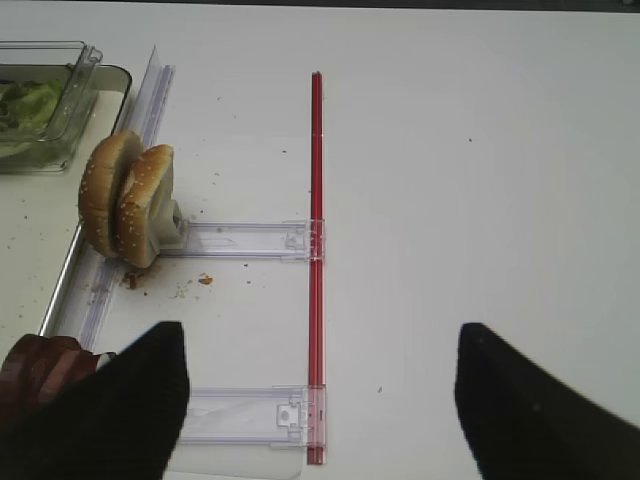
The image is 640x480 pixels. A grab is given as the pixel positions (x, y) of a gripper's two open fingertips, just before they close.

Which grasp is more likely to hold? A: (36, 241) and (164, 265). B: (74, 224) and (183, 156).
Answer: B

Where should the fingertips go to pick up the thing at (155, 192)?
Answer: [[71, 190], [192, 190]]

